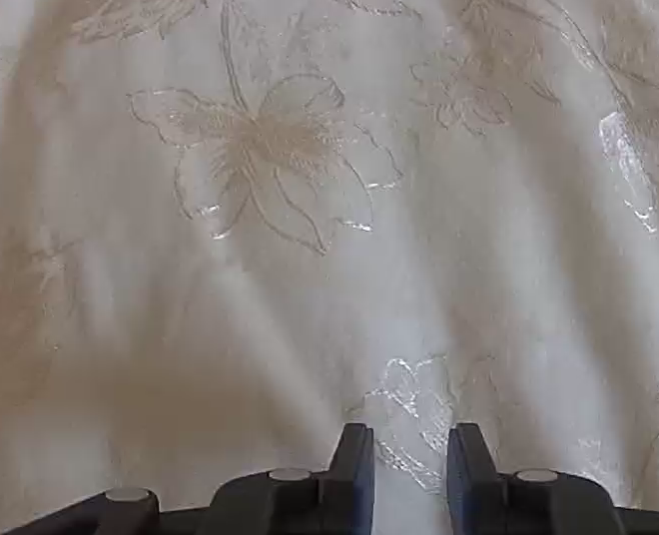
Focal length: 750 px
(1) nearer the camera? the point at (173, 246) or the point at (411, 40)
Reply in plain English.
Solution: That would be the point at (173, 246).
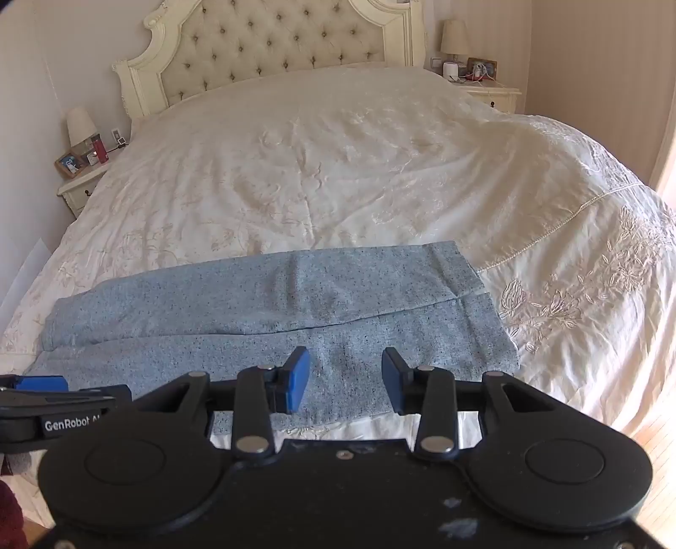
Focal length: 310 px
(2) nearer the camera? the point at (406, 268) or the point at (203, 325)
Reply in plain English.
Solution: That would be the point at (203, 325).
